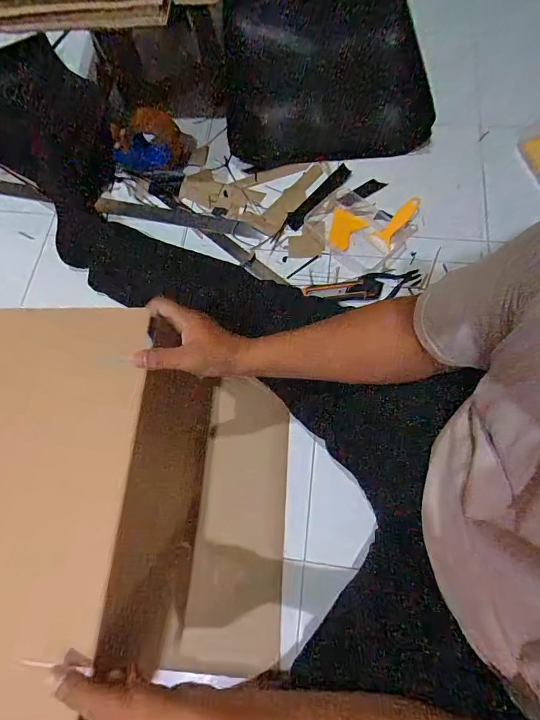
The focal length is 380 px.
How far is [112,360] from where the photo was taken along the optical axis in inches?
21.99

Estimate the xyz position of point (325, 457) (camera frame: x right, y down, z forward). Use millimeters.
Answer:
(90, 159, 627)

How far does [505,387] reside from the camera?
322mm

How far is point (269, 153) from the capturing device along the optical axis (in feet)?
3.134

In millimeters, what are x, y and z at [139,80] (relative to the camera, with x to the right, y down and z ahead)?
(-266, -573, 787)

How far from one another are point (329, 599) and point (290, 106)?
0.913 m

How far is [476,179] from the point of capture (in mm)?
877

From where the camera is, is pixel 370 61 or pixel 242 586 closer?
pixel 242 586

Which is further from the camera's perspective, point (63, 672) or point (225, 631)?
point (225, 631)

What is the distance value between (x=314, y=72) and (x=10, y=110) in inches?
25.51

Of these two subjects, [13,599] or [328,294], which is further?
[328,294]

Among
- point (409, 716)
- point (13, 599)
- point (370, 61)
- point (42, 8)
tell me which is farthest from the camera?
point (370, 61)

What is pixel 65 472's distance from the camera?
544 millimetres

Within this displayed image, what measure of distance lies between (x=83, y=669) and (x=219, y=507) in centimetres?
27.3

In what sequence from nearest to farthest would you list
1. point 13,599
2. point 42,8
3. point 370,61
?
point 13,599 < point 42,8 < point 370,61

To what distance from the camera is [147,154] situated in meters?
0.806

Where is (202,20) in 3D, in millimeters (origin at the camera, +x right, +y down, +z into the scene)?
(-105, -532, 602)

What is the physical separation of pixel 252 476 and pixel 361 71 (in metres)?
0.733

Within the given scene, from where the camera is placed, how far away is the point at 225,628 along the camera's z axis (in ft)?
1.808

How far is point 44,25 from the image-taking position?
55.8 centimetres

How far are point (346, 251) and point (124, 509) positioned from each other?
22.98 inches

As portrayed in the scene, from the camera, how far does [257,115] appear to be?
0.843m

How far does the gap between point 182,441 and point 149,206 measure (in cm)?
49.7
